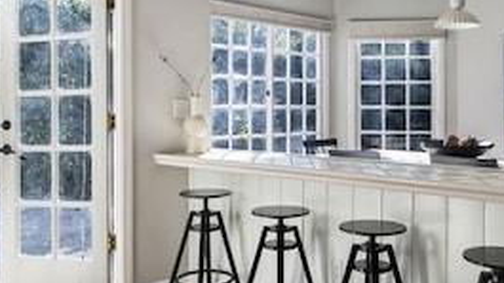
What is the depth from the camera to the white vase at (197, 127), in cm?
355.5
